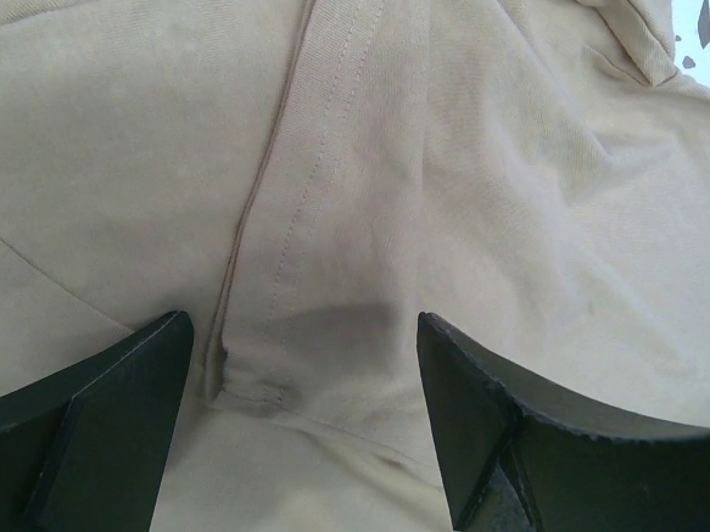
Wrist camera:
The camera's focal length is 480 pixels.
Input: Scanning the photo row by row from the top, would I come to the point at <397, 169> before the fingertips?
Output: yes
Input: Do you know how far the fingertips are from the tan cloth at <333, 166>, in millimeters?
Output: about 55 mm
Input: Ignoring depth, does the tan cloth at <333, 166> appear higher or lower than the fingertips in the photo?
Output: higher
